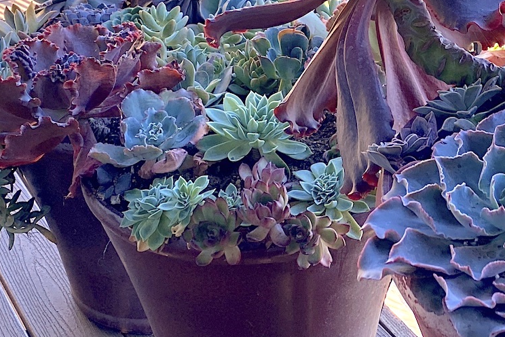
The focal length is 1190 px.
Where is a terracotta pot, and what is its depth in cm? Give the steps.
Location: (85, 248)
Endpoints: (41, 160), (127, 331)
Size in pixels = sqrt((127 - 41)^2 + (331 - 160)^2) = 191 px
Real size ≈ 26.9 cm
Distance = focal length * real size / size in pixels = 1190 * 26.9 / 191 = 167.6 cm
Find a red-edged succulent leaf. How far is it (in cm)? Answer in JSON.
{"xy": [359, 90], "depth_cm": 118.0}
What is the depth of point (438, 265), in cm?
94.1
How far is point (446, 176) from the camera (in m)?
0.991
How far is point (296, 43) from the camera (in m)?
1.535
